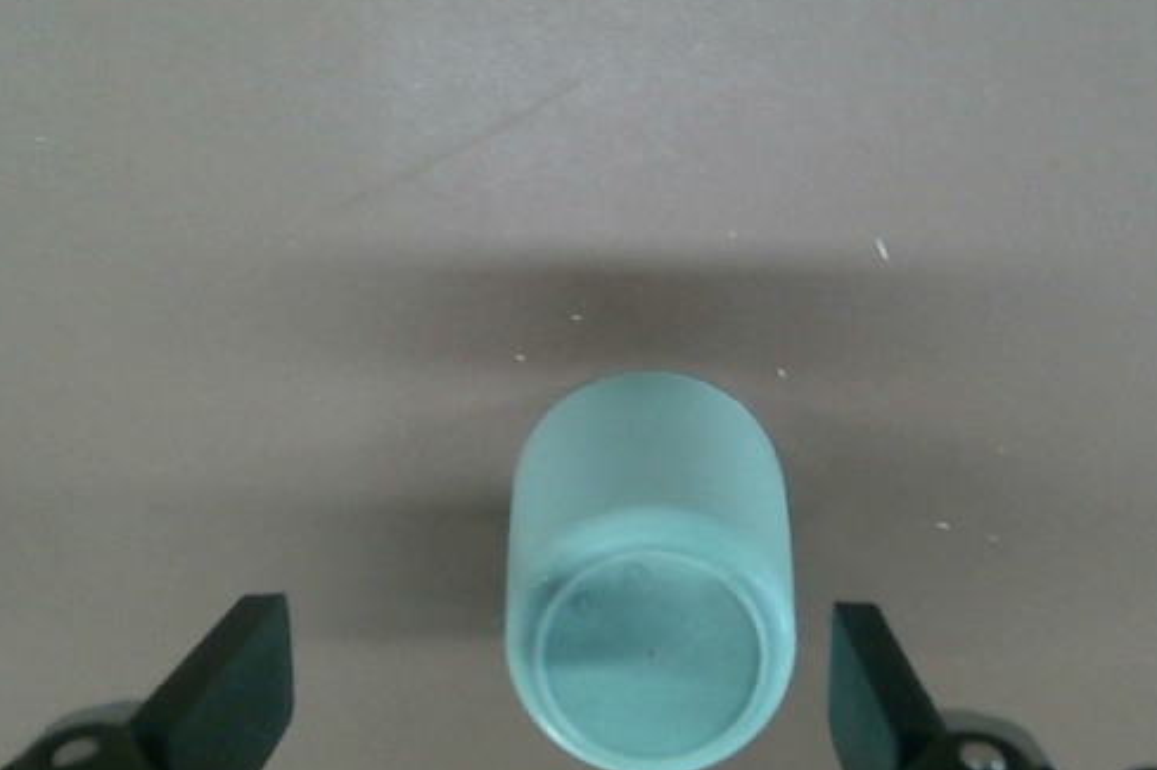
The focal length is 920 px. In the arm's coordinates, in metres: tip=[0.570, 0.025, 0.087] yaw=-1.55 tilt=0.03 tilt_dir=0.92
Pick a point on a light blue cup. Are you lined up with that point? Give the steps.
Light blue cup: at (653, 636)
Where the gripper would land: (571, 611)
Error right in the image ~ 0.016 m
Error up in the image ~ -0.005 m
Image right, in the arm's axes = (cos(yaw), sin(yaw)) = (cos(-1.55), sin(-1.55)) = (0.021, -1.000)
Image up, in the arm's axes = (-sin(yaw), cos(yaw)) = (1.000, 0.021)
Move = error right * image right + error up * image up = 0.016 * (0.021, -1.000) + (-0.005) * (1.000, 0.021) = (-0.005, -0.016) m
New position = tip + move = (0.570, 0.025) + (-0.005, -0.016) = (0.565, 0.009) m
Length of the move = sqrt((-0.005)**2 + (-0.016)**2) = 0.017 m
Lined up (within 0.02 m)? 0.017 < 0.02, so yes
